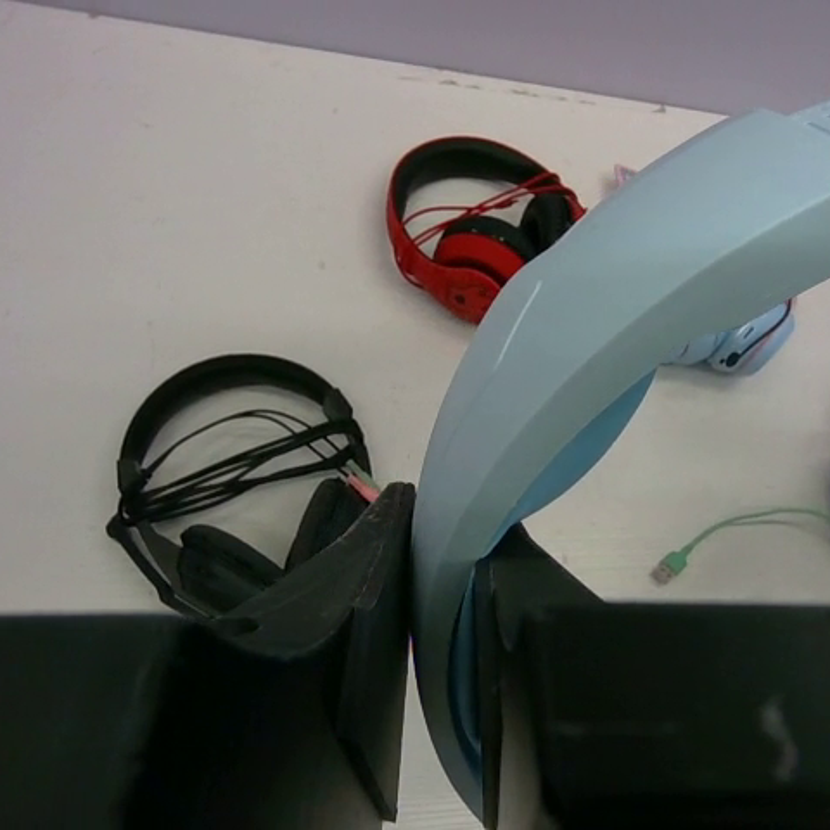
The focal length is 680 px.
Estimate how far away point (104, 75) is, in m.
0.579
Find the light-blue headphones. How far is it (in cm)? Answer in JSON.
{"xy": [739, 350], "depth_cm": 54.8}
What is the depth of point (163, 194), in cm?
55.2
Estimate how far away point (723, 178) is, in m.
0.082
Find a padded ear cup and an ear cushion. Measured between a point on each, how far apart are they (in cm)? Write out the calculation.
Padded ear cup: at (490, 246), depth ~ 50.5 cm
Ear cushion: at (336, 505), depth ~ 43.0 cm
Gap in the image plane ~ 21.0 cm
Depth gap = 50.5 - 43.0 = 7.5 cm
Distance = sqrt(gap in the image plane**2 + depth gap**2) = sqrt(21.0**2 + 7.5**2) = 22.3 cm
